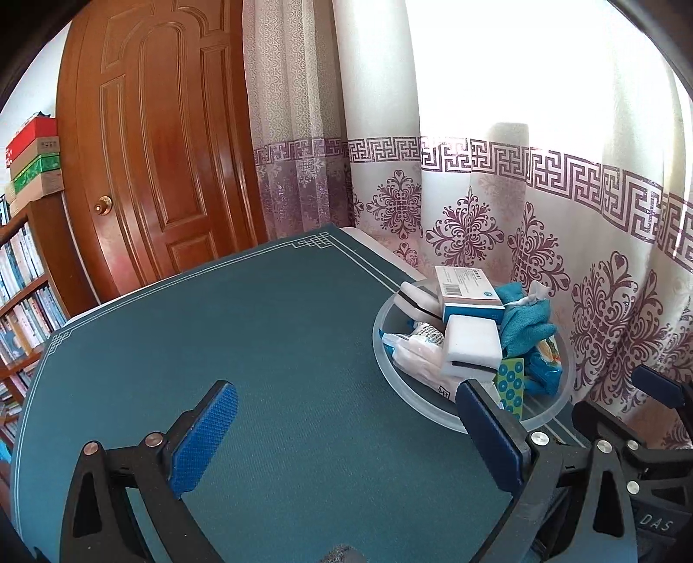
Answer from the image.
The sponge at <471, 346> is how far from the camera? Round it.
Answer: Close to 7 inches.
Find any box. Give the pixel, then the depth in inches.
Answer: <466, 291>, 10 inches
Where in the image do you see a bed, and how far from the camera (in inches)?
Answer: I can't see the bed here.
